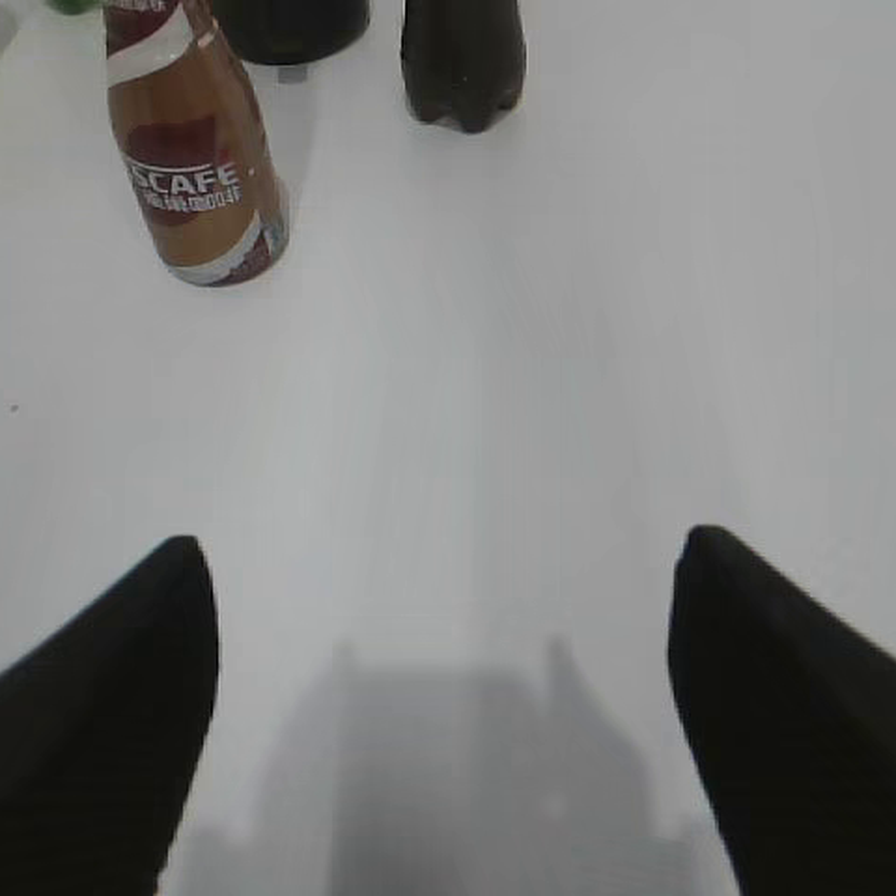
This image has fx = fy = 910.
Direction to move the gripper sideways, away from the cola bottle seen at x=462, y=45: left.
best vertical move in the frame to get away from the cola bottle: down
